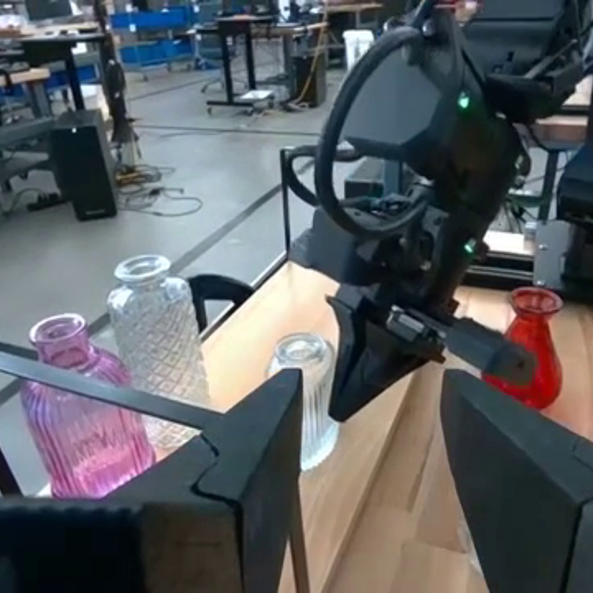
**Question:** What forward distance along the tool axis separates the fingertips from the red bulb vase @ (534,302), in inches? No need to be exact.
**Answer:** 13

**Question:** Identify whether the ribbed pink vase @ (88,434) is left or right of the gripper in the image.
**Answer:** left

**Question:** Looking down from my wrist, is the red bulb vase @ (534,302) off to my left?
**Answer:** No

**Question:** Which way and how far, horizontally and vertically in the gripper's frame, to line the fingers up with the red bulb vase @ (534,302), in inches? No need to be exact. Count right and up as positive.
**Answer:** [6, -4]

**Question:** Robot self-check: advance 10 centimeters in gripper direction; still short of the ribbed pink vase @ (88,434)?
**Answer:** Yes

